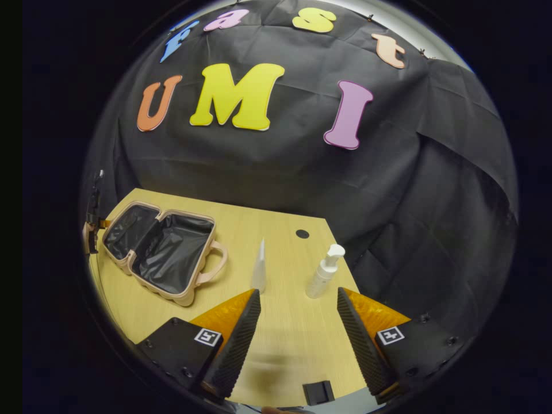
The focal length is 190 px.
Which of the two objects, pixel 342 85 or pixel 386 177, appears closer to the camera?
pixel 342 85

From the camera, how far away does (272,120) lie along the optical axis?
2.205 ft

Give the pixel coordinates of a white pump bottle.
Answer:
[324,271]

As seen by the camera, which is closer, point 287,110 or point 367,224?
point 287,110

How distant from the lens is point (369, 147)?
72.9cm

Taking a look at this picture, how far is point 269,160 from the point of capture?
2.461 ft

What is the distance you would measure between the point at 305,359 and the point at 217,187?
2.544ft

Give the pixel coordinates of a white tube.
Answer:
(259, 267)

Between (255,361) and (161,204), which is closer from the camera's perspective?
(255,361)

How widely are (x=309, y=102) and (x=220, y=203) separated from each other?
61.0 cm

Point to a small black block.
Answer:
(318, 392)

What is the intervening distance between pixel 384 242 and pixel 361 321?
1024mm

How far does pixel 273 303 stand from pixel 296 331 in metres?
0.105

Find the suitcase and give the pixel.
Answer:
[160,247]

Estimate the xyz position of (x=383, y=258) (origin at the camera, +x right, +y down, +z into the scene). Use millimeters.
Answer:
(607, 323, 915)

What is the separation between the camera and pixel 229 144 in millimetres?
710

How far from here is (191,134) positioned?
667 mm

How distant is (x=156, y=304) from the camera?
334 millimetres

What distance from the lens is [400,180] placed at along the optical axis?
0.810m

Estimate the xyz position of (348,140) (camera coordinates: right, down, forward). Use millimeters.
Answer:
(294, -327, 709)

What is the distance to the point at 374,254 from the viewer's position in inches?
38.64
